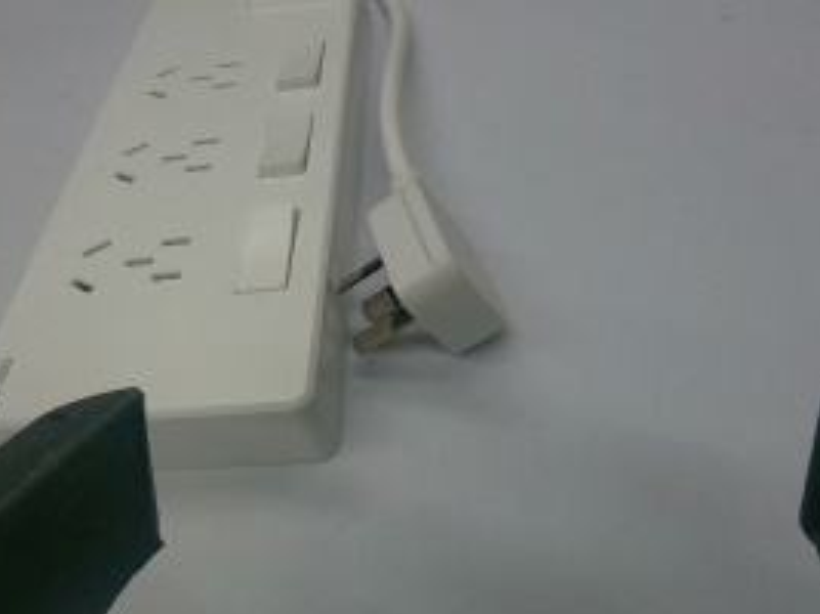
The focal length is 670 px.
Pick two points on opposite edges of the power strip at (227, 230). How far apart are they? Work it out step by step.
Real size ≈ 8.9 cm
Endpoints: (53, 217), (350, 240)
Size in pixels = sqrt((350 - 53)^2 + (240 - 217)^2) = 298 px
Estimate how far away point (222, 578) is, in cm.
14.9
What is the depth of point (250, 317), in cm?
16.1
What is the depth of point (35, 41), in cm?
32.0
